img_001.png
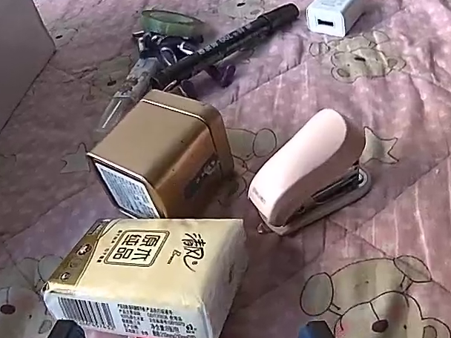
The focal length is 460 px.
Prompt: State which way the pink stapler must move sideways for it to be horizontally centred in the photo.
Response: Left

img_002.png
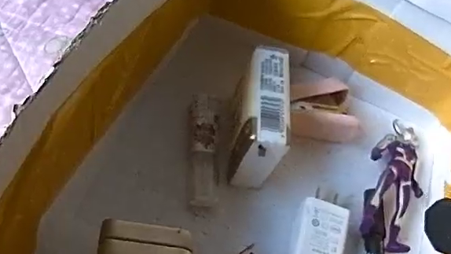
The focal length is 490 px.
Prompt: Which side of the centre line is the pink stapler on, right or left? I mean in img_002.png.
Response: Right

